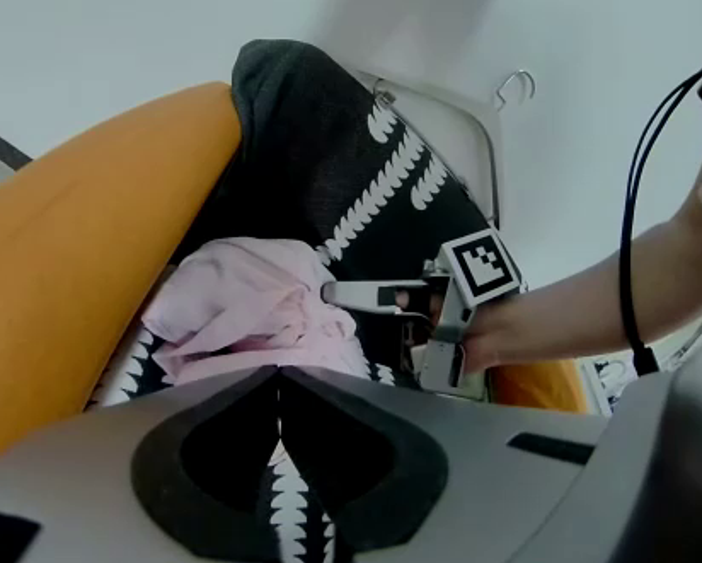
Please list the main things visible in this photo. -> The photo shows a pink cloth, a black-and-white patterned fabric, a large orange-yellow object, a hand-held gripper with a square marker, a person's arm, a black cable and a metal hook.
Which is more close to camera, the point at (264,115) or the point at (169,101)? -> Going with the point at (169,101).
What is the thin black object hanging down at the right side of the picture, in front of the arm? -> It is a black cable.
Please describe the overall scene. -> A crumpled pink cloth lies on dark fabric with a white leaf-like pattern, beside a large, smooth orange-yellow object. A person's arm reaches in from the right, holding a gripper that bears a black-and-white square marker. Pale surfaces and a metal hook are visible in the background.
how about the point at (316,181), is it farther than 16 cm from the camera -> Yes
The point at (385,289) nearer to the lens than the point at (394,159)? -> Yes
Is the camera more than 20 cm away from the black-and-white patterned cover at pixel (384,176)? -> Yes
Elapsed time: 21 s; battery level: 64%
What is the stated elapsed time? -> The stated elapsed time is 21 s.
